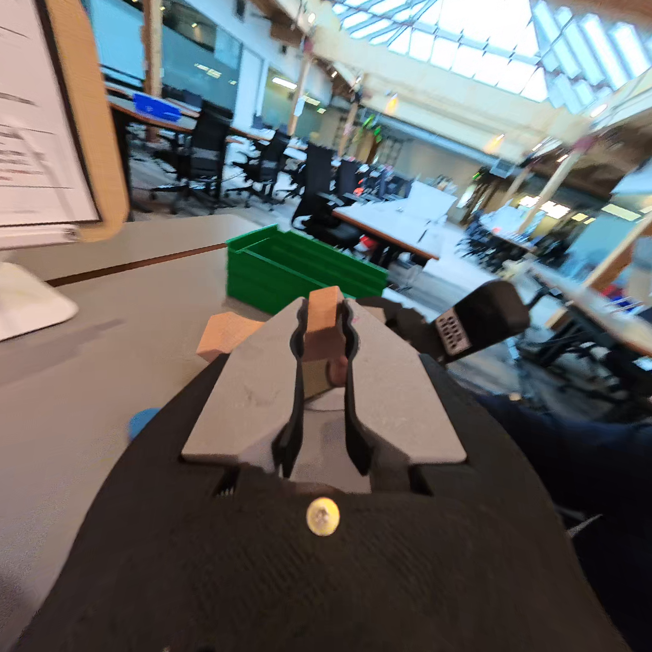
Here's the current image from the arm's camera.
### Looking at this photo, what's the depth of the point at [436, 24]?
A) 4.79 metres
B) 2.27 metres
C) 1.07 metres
A

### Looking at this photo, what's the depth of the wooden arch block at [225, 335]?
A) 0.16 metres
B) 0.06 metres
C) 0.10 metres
A

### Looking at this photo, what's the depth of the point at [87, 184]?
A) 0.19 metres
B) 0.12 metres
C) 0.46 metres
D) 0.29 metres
D

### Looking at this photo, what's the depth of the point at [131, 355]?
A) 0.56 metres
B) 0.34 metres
B

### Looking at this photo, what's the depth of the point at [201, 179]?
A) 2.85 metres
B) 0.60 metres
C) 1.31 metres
A

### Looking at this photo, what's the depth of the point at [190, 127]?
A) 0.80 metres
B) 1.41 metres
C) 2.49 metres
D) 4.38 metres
C

